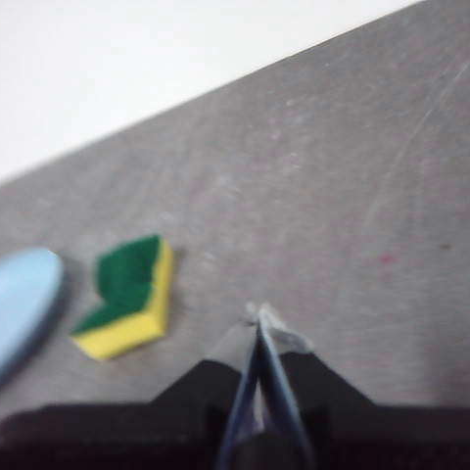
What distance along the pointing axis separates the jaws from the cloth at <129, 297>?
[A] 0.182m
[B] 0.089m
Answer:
[A]
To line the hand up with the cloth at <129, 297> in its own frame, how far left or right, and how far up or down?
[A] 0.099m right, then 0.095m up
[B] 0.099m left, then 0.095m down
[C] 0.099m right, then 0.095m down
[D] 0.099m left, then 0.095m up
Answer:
[B]
